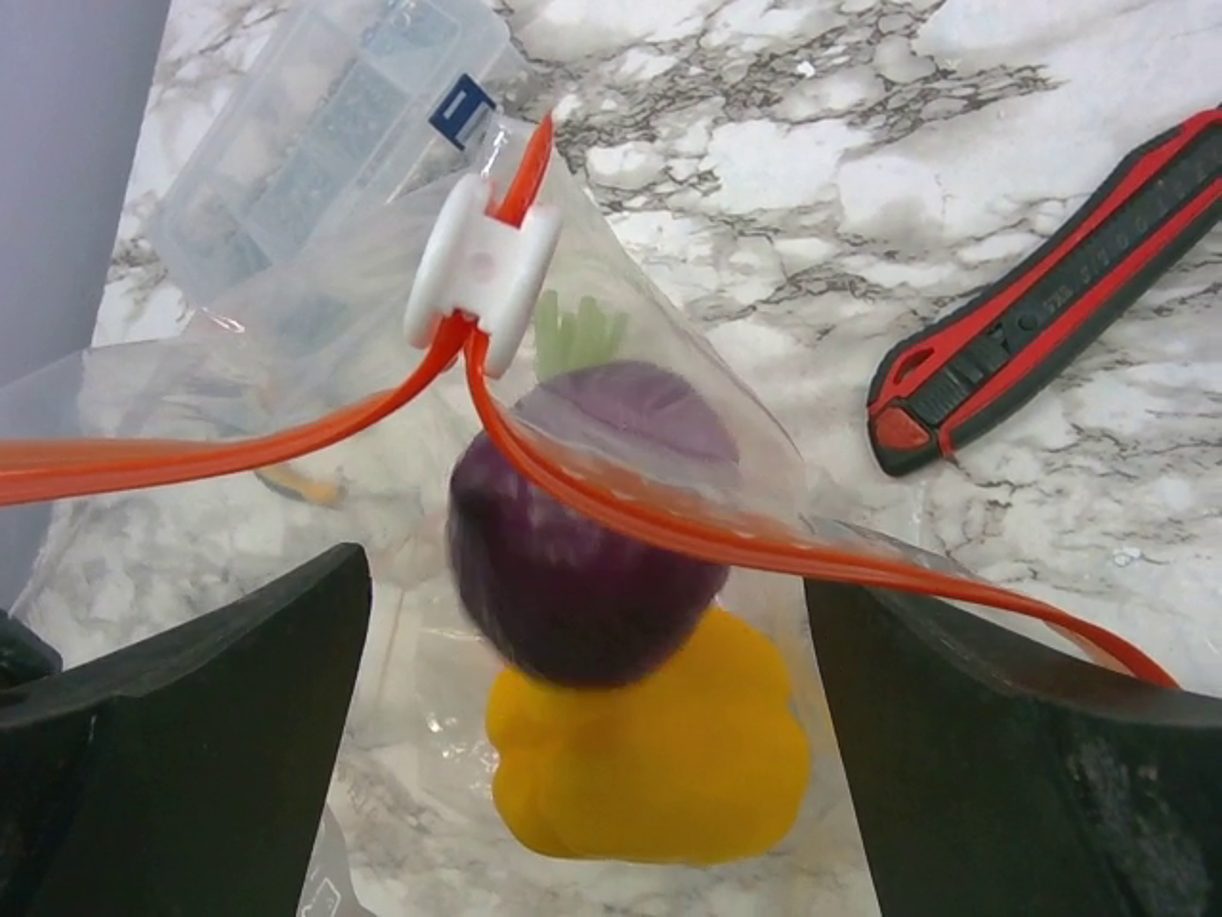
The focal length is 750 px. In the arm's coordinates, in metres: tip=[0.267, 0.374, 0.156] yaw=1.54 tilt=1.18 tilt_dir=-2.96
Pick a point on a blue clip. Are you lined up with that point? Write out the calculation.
Blue clip: at (455, 119)
Going straight down, the gripper lands at: (773, 602)
Error right in the image ≈ -0.117 m
Error up in the image ≈ 0.214 m
Image right, in the arm's axes = (cos(yaw), sin(yaw)) = (cos(1.54), sin(1.54)) = (0.031, 1.000)
Image up, in the arm's axes = (-sin(yaw), cos(yaw)) = (-1.000, 0.031)
Move = error right × image right + error up × image up = -0.117 × (0.031, 1.000) + 0.214 × (-1.000, 0.031) = (-0.218, -0.110) m
Target = tip + move = (0.267, 0.374) + (-0.218, -0.110) = (0.049, 0.264) m
Distance to move = √((-0.218)² + (-0.110)²) = 0.244 m
Lined up (within 0.02 m)? 0.244 ≥ 0.02, so no
